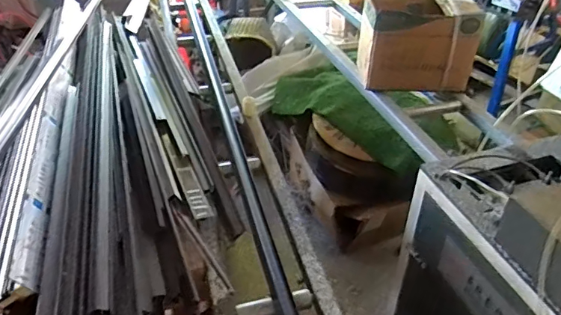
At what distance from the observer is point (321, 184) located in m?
1.791

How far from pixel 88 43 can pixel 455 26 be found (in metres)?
1.141

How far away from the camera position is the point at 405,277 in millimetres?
1369

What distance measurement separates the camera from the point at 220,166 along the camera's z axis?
49.36 inches

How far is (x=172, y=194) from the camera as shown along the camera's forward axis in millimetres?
1059

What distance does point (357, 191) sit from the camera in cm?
169.0

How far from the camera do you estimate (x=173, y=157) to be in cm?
120.7

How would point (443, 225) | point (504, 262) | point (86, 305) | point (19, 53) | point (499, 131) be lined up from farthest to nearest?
point (19, 53) → point (499, 131) → point (443, 225) → point (504, 262) → point (86, 305)

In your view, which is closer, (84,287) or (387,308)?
(84,287)

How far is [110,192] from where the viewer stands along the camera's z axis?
100.1 centimetres

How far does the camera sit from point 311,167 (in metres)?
1.844

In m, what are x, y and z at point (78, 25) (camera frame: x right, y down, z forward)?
(-0.673, -0.439, 1.557)

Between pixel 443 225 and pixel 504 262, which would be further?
pixel 443 225

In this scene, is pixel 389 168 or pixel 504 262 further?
pixel 389 168

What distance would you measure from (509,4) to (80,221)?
1.919 metres

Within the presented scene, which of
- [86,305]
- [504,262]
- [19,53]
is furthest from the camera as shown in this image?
[19,53]

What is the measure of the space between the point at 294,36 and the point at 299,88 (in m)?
0.507

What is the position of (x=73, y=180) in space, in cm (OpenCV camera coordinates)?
(-42.9, 4.8, 97.8)

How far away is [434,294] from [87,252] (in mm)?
861

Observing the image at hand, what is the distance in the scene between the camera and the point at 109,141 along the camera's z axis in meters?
1.143

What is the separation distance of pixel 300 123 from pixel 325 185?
1.142 feet

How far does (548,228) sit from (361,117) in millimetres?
919

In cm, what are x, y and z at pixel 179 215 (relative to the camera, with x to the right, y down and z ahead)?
(-22.0, 12.6, 102.2)
